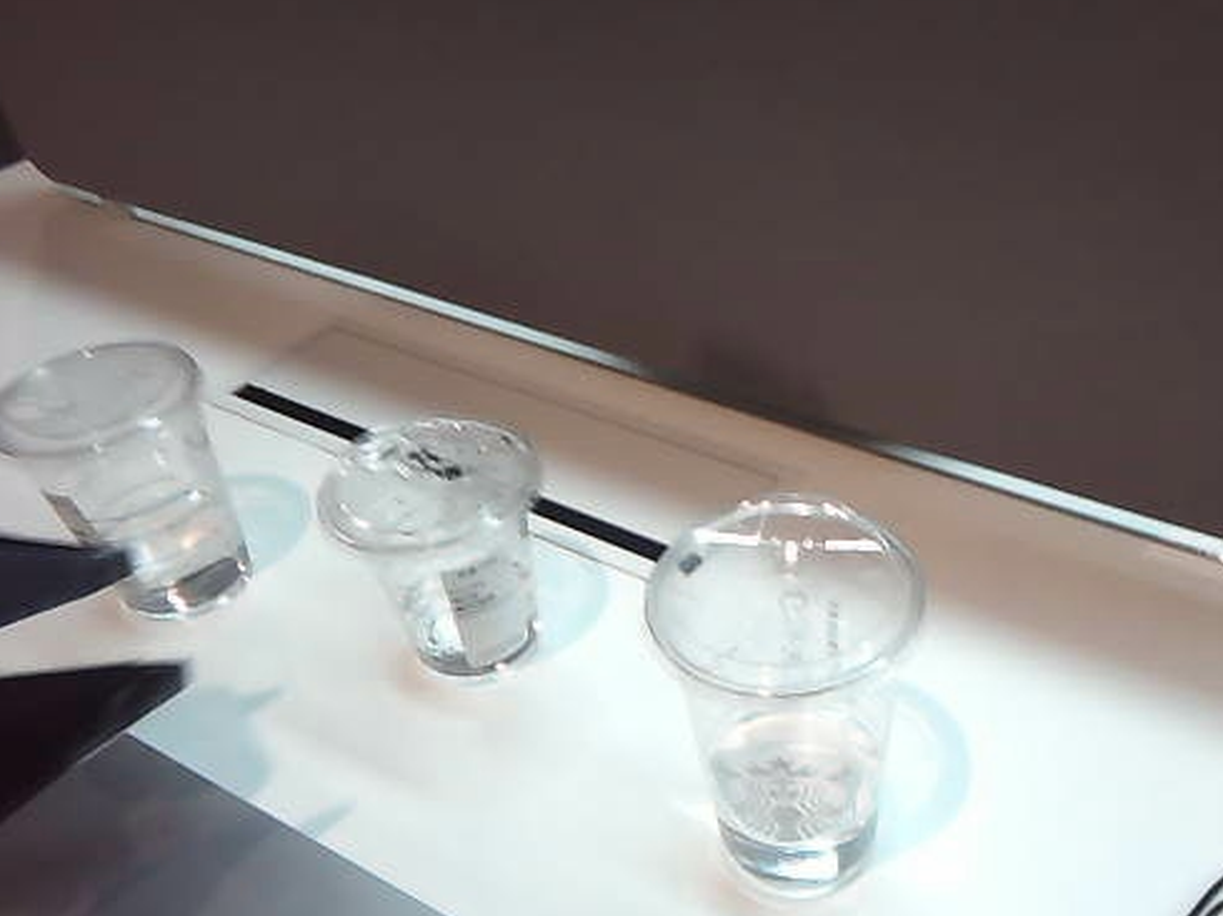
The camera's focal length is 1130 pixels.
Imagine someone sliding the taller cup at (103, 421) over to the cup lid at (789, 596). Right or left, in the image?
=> right
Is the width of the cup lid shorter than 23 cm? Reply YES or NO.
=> YES
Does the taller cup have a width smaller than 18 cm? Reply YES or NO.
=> YES
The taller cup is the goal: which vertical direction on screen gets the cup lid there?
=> up
